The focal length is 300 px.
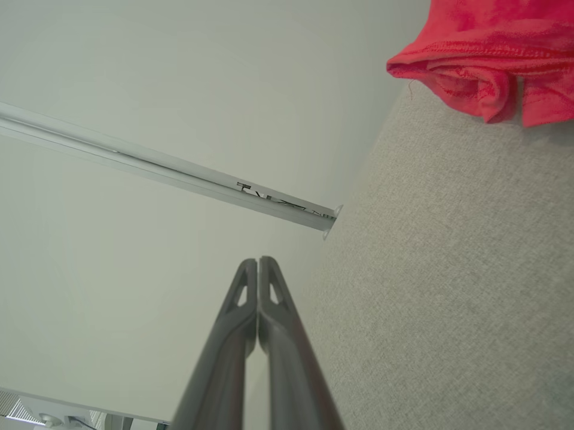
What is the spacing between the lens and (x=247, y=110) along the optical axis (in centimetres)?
68.3

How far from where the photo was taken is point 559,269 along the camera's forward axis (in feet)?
0.50

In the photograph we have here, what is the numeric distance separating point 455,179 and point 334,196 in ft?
1.81

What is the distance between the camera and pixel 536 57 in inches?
6.04

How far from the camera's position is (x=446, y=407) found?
0.574 ft

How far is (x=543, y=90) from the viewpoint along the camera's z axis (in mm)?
162

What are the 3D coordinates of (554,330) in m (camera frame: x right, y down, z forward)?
(0.125, 0.054, 0.144)

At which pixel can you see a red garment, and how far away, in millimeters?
(516, 60), 162 millimeters

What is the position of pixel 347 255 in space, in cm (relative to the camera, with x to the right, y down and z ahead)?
(7.1, 5.0, 36.4)

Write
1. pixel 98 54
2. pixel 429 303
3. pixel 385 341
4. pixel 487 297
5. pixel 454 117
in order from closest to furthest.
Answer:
pixel 487 297 → pixel 429 303 → pixel 385 341 → pixel 454 117 → pixel 98 54

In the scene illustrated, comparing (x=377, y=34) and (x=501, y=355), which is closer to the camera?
(x=501, y=355)

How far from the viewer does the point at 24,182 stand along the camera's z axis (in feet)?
2.23

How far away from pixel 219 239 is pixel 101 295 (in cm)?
41.8

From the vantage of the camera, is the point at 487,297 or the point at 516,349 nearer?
the point at 516,349

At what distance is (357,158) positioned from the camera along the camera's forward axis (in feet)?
2.48

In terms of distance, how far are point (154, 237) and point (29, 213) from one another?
33.6cm

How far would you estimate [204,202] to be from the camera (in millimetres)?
756

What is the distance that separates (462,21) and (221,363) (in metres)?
0.24
